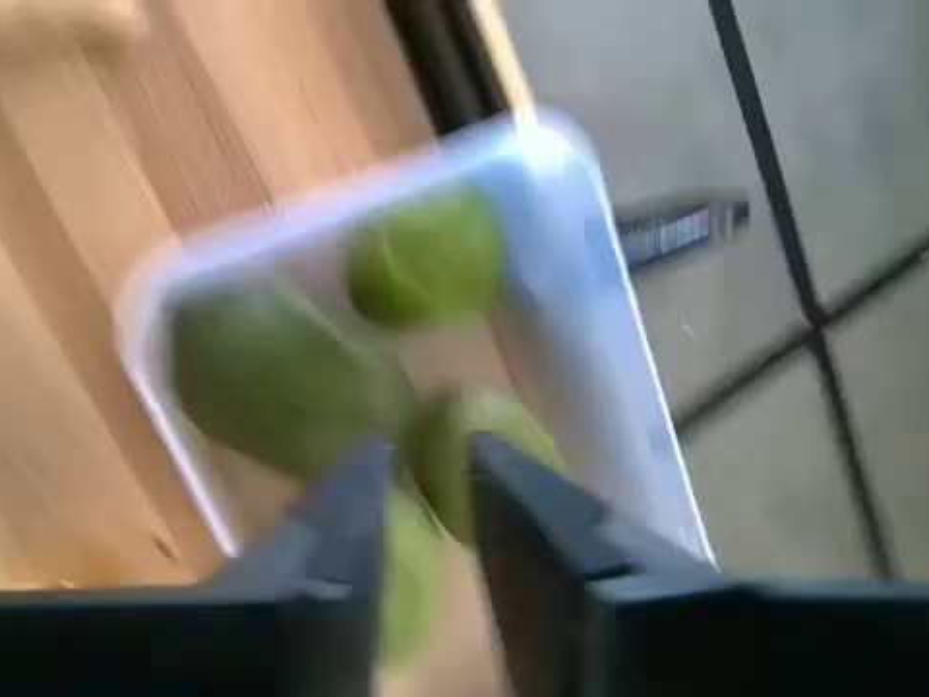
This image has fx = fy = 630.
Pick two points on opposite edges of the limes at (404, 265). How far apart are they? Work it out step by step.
Real size ≈ 5.0 cm
Edge pixels: (347, 280), (501, 242)
Size in pixels = √((501 − 347)² + (280 − 242)²) = 159 px
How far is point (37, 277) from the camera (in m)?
0.177
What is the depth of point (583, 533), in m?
0.068
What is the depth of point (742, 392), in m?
1.516
